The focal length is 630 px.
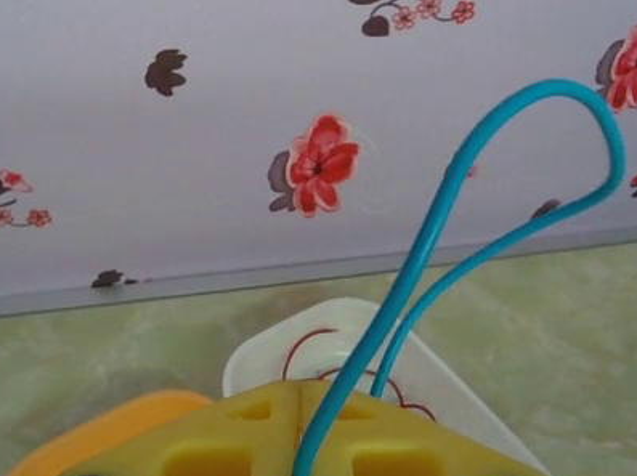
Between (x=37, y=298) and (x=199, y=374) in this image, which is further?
(x=37, y=298)

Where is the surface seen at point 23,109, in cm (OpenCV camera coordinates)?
(-23.1, -10.0, 47.5)

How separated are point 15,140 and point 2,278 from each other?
15.8 cm

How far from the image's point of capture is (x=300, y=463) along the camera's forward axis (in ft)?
0.228

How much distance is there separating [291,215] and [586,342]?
31.3cm

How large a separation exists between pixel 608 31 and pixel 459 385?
1.160ft

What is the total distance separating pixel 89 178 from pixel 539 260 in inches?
18.89

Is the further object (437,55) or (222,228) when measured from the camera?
(222,228)

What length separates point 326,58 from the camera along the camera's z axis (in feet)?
1.697

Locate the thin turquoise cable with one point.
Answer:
[552,88]

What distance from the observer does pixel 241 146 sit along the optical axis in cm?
55.6

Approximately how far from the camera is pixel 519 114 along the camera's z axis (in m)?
0.620

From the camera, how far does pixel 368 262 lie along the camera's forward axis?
0.687m

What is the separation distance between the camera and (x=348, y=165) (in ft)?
1.984

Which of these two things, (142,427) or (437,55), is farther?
(437,55)

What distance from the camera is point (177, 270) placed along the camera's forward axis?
2.098 feet

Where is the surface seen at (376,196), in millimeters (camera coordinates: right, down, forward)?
(58, -43, 643)

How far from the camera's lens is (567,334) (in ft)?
2.088
